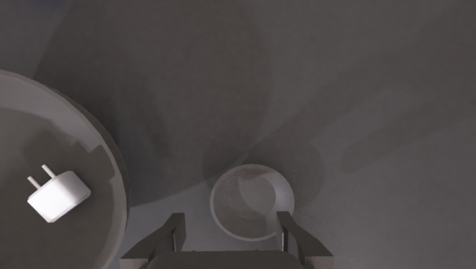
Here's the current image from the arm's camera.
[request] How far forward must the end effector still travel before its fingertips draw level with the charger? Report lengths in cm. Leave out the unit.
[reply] 0.8
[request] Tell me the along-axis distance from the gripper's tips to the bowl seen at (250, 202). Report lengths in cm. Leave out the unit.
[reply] 2.8
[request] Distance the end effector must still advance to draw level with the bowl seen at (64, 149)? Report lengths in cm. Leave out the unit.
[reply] 3.1
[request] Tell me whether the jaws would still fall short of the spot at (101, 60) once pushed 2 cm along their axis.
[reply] Yes.
